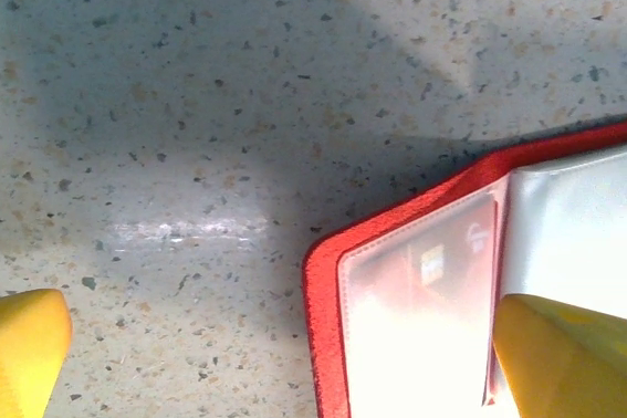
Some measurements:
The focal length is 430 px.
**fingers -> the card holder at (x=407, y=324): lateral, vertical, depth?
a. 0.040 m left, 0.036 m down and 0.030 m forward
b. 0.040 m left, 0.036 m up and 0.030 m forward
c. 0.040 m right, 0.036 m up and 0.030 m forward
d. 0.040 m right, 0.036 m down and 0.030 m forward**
d

